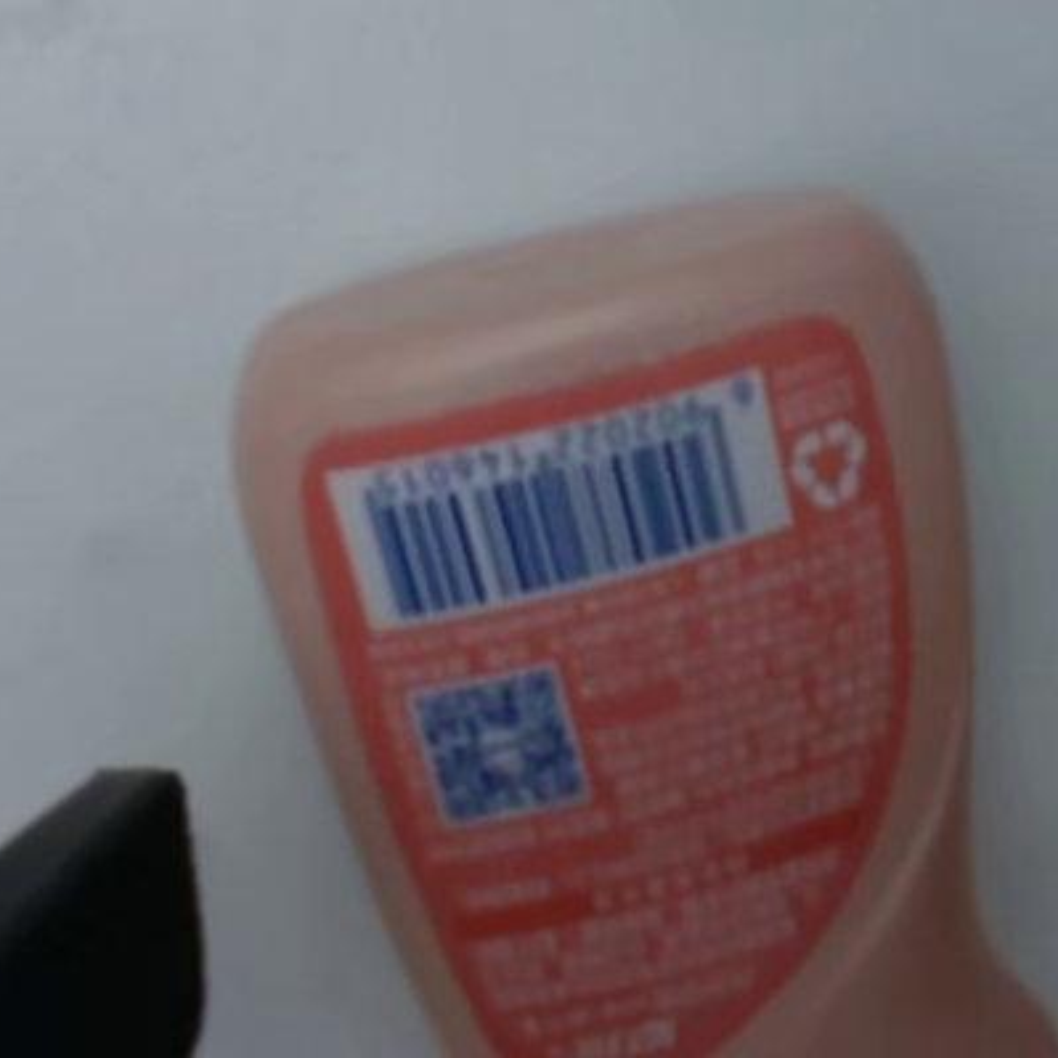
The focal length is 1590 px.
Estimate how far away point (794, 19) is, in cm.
13.6
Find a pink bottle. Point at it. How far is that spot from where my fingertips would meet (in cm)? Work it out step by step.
Where the fingertips would meet: at (739, 844), depth ~ 12.0 cm
Pink bottle: at (605, 494), depth ~ 11.9 cm
Forward = object depth - fingertip depth = 11.9 - 12.0 = -0.1 cm
Right of the fingertips ~ -1.0 cm
Down from the fingertips ~ -2.6 cm
Straight-line distance = sqrt(forward**2 + right**2 + down**2) = sqrt((-0.1)**2 + (-1.0)**2 + (-2.6)**2) = 2.8 cm
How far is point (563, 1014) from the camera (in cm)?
12.9
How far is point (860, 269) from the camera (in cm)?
12.3
